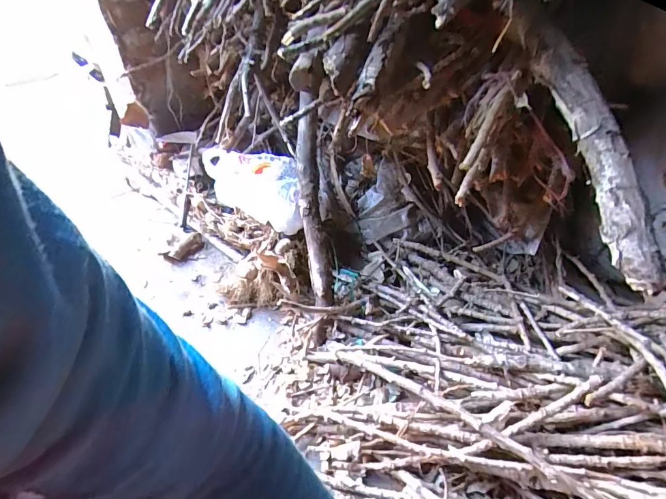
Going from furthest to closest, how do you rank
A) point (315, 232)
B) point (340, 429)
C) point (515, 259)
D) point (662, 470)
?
1. point (515, 259)
2. point (315, 232)
3. point (340, 429)
4. point (662, 470)

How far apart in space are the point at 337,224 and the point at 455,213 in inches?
12.63

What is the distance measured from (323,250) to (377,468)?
39.8 centimetres

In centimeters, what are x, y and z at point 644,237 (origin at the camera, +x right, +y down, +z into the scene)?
(33.3, -1.2, 40.8)

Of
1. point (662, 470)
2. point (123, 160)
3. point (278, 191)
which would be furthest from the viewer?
point (123, 160)

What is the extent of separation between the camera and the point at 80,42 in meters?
1.25

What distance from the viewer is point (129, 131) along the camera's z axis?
128.7cm

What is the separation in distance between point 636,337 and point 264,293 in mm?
674

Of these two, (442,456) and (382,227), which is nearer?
(442,456)

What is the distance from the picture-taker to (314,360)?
80.0 cm

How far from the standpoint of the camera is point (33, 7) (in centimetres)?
118.0

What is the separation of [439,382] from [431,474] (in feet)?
0.47

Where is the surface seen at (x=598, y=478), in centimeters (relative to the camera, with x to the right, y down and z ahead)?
(35.8, 30.8, 53.1)

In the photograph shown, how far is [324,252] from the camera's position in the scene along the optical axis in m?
0.82

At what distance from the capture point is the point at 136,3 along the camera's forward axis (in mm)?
944

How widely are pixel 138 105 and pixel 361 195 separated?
2.099ft

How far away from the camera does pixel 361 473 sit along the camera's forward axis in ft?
2.18

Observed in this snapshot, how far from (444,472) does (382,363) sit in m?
0.20

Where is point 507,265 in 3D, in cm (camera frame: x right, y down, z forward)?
(45.4, 4.2, 101.7)

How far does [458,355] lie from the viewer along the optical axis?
722mm

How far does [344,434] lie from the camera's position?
0.70 metres

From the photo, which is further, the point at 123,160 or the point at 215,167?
the point at 123,160

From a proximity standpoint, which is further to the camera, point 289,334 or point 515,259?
point 515,259
